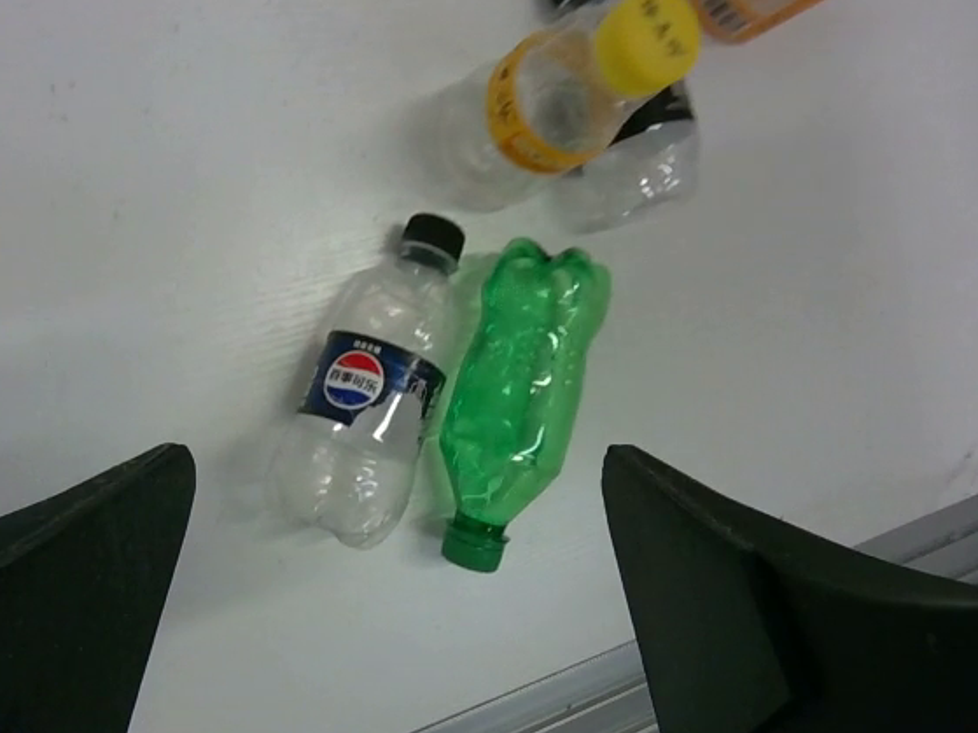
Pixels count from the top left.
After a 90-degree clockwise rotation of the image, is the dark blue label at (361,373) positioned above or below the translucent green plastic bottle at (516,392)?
above

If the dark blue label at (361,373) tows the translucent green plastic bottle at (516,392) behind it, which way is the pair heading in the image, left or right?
left

